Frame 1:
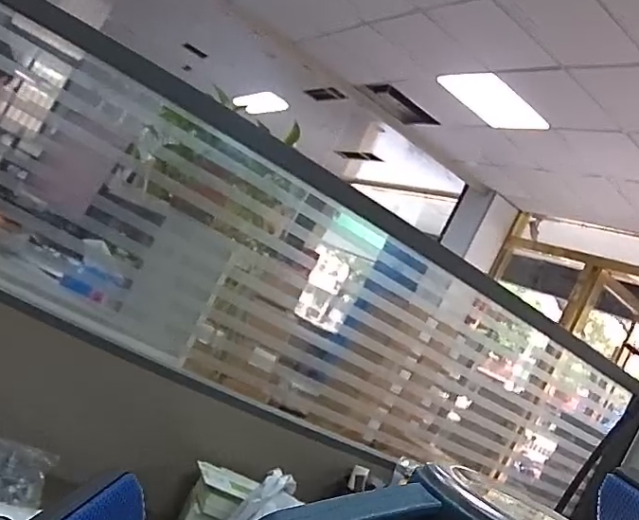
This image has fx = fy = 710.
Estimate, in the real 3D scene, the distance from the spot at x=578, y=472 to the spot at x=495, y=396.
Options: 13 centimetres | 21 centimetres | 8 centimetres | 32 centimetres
21 centimetres
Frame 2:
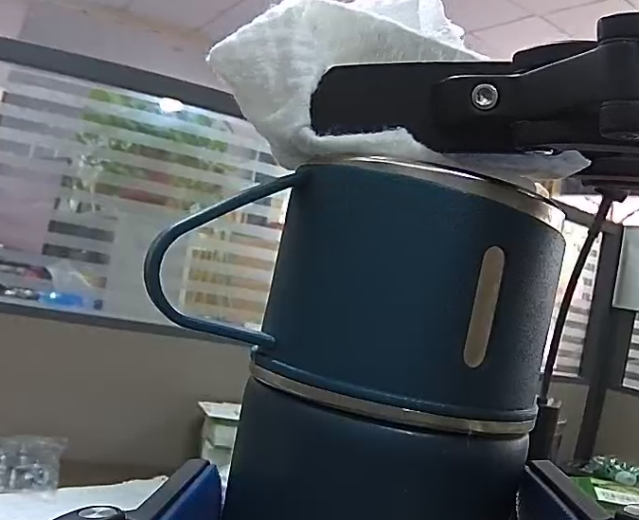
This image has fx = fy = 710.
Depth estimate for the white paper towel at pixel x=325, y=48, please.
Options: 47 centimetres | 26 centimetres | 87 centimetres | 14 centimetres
14 centimetres
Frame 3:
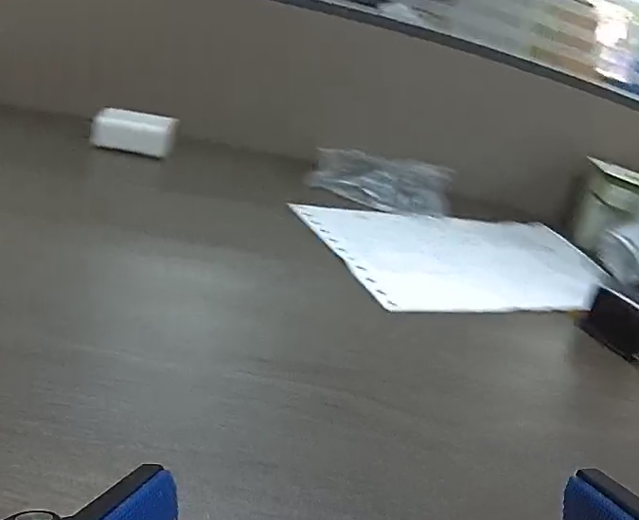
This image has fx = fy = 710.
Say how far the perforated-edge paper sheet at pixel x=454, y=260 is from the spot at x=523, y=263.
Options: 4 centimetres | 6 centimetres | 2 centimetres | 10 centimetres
6 centimetres
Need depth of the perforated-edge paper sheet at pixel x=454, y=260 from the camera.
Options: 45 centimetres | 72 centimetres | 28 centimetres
45 centimetres
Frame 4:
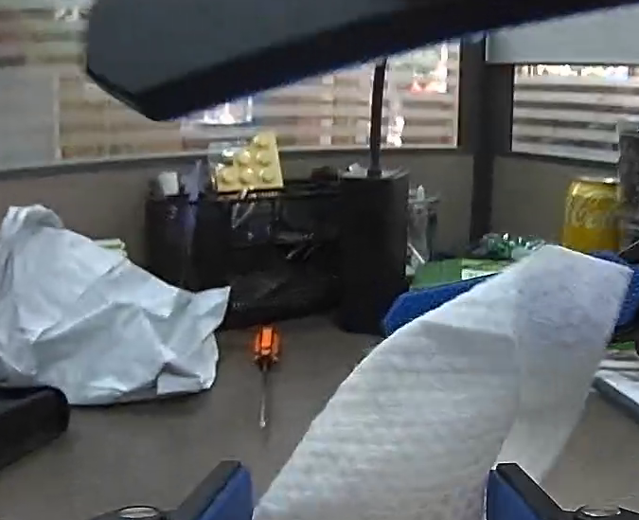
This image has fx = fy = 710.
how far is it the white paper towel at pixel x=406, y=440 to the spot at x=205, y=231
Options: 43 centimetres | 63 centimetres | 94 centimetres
43 centimetres
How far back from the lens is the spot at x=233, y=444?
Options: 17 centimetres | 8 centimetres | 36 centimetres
36 centimetres
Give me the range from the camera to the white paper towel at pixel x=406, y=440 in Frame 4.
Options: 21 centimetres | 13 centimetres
13 centimetres
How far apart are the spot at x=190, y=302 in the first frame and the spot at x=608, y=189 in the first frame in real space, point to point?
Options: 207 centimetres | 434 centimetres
434 centimetres
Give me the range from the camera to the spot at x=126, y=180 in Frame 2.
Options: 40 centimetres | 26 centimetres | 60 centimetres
60 centimetres
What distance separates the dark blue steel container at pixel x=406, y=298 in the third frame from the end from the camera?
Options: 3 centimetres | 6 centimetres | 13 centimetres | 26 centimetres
13 centimetres
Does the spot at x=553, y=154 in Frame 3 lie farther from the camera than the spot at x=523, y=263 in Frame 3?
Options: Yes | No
Yes
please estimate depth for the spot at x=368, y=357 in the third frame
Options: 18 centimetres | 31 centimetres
31 centimetres
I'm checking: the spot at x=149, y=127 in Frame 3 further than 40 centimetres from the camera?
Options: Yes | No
Yes
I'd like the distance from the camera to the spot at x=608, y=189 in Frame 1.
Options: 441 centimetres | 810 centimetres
441 centimetres
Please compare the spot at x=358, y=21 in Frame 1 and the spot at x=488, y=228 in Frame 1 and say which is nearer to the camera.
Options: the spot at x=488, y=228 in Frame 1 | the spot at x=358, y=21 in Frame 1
the spot at x=358, y=21 in Frame 1
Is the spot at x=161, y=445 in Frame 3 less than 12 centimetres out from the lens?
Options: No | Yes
No
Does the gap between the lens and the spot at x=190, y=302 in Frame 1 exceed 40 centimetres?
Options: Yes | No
Yes
